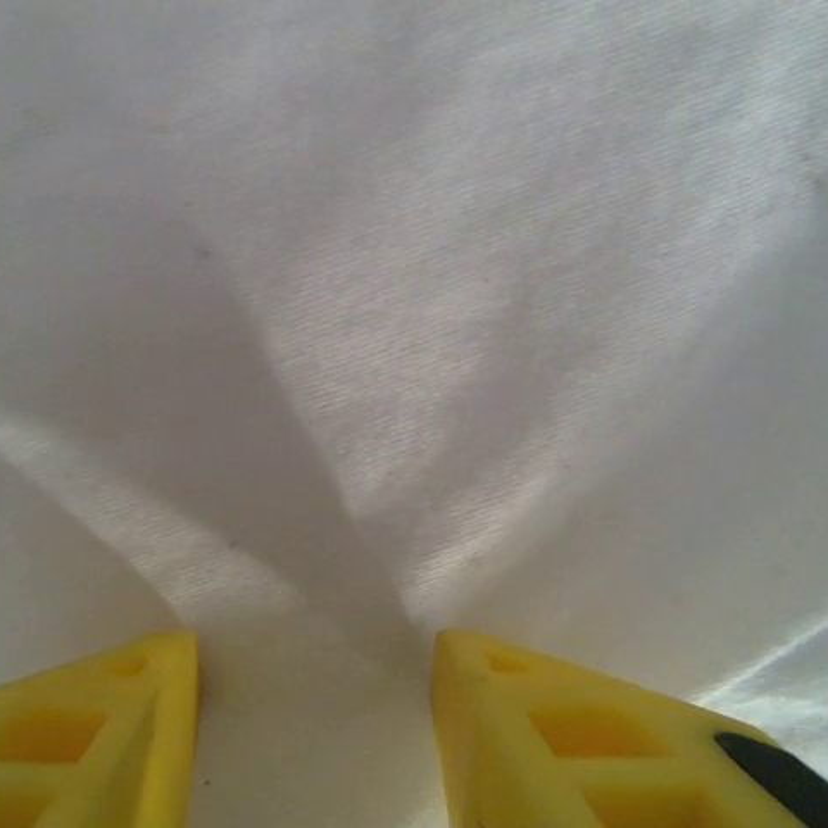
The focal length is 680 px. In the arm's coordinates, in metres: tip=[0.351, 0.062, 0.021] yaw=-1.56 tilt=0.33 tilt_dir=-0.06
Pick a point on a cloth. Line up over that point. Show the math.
Cloth: pixel (318, 335)
Spot straight below the gripper: (317, 636)
Gap right in the image ≈ 0.000 m
Gap up in the image ≈ 0.045 m
Image right, in the arm's axes = (cos(yaw), sin(yaw)) = (cos(-1.56), sin(-1.56)) = (0.011, -1.000)
Image up, in the arm's axes = (-sin(yaw), cos(yaw)) = (1.000, 0.011)
Move = gap right · image right + gap up · image up = 0.000 · (0.011, -1.000) + 0.045 · (1.000, 0.011) = (0.045, 0.000) m
New position = tip + move = (0.351, 0.062) + (0.045, 0.000) = (0.396, 0.062) m
Distance to move = √(0.045² + 0.000²) = 0.045 m
Already lined up (within 0.02 m)? 0.045 ≥ 0.02, so no
